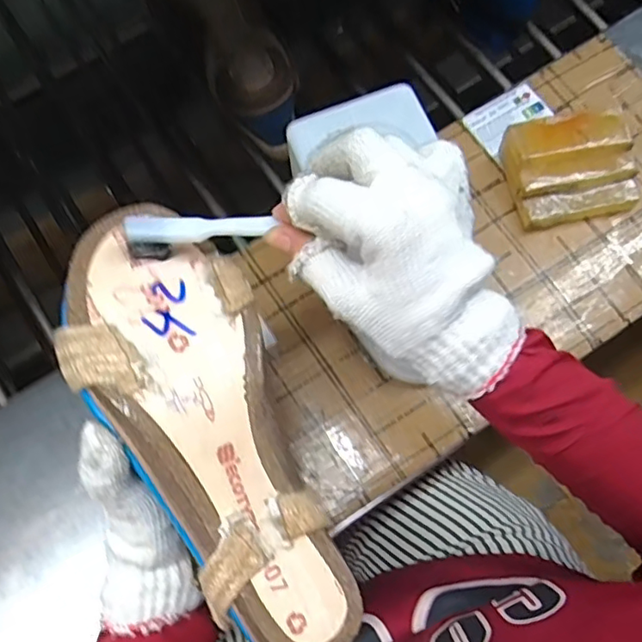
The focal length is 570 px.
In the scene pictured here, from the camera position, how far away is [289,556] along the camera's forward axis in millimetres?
284

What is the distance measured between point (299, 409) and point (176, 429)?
0.181 m

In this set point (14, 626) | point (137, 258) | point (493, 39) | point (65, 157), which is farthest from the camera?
point (65, 157)

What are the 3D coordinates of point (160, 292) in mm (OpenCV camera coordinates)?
(-82, -13, 302)

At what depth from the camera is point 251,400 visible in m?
0.293

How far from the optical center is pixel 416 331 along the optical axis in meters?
0.278

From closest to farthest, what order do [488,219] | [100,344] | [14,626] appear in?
[100,344], [14,626], [488,219]

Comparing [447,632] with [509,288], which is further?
[509,288]

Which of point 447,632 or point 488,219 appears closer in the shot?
point 447,632

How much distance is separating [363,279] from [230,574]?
0.160m

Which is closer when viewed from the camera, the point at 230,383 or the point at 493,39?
the point at 230,383

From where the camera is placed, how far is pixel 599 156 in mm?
473

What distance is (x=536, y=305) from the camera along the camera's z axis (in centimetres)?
46.5

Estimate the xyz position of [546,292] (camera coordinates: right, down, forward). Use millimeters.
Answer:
(187, -22, 470)

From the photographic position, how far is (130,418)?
0.863ft

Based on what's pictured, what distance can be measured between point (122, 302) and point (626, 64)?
50.7 cm

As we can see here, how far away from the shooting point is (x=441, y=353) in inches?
11.14

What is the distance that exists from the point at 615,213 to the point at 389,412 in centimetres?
26.3

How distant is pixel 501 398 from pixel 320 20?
128.4 cm

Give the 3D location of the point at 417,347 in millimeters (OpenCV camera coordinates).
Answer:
(49, 14, 284)

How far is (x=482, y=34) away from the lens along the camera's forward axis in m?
0.619

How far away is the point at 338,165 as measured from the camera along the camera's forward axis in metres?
0.288

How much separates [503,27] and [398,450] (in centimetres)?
45.6
